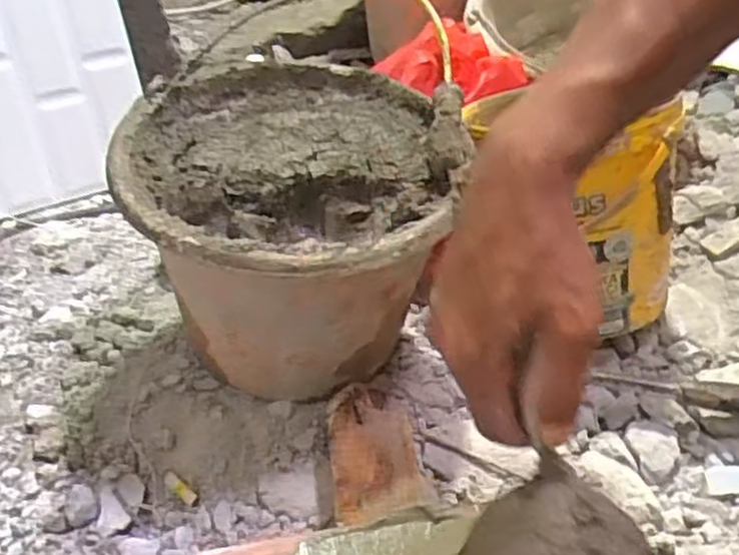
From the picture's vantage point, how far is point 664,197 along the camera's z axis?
0.603 metres

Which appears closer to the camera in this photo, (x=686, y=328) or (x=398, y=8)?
(x=686, y=328)

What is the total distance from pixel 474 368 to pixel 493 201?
77mm

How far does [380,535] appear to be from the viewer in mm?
460

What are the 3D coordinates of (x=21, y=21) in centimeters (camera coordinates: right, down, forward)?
(-42.6, -31.3, 91.5)

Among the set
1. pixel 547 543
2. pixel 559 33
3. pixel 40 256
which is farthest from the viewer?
pixel 559 33

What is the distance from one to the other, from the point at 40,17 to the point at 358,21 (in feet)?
1.464

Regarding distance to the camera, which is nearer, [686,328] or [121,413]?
[121,413]

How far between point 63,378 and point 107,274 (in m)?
0.139

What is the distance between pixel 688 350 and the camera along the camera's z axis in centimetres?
67.0

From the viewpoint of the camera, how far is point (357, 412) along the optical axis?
1.846 ft

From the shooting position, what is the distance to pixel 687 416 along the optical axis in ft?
1.987

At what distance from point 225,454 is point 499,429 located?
29.3 cm

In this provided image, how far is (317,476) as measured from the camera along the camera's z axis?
0.558 m

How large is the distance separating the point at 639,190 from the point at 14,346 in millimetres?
591

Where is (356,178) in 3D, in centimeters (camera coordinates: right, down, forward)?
(-1.0, -7.9, 59.6)

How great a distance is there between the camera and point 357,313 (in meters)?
0.547

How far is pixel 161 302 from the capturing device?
72.3 centimetres

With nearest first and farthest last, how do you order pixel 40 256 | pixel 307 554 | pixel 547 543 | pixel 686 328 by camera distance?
pixel 547 543 → pixel 307 554 → pixel 686 328 → pixel 40 256

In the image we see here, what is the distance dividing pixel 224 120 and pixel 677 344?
1.472 feet

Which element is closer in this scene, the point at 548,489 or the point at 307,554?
the point at 548,489

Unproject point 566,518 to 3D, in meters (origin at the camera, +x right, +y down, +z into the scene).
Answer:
(0.098, 0.120, 0.371)

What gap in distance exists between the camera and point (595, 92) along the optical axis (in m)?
0.322
